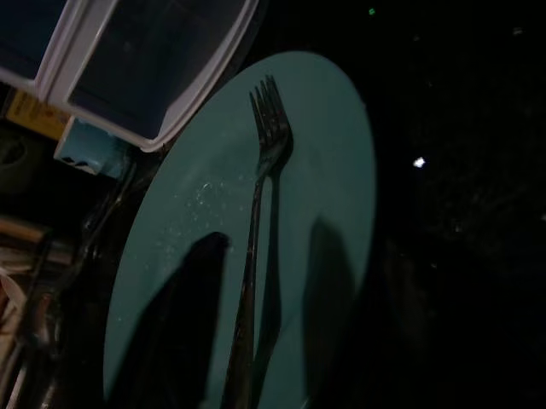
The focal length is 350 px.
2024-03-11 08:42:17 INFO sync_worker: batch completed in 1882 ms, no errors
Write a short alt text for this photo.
A metal fork lies on a teal plate in a dimly lit scene, with clear-sided containers and other utensils nearby.
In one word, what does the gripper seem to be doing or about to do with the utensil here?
Grasping
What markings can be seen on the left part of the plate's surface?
Small whitish specks
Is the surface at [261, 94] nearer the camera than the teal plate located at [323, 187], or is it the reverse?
the teal plate located at [323, 187]
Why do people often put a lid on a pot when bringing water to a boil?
A lid traps heat and steam, so the water boils faster.
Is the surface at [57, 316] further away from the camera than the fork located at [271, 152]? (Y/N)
Y
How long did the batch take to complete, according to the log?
The batch took 1882 ms to complete.
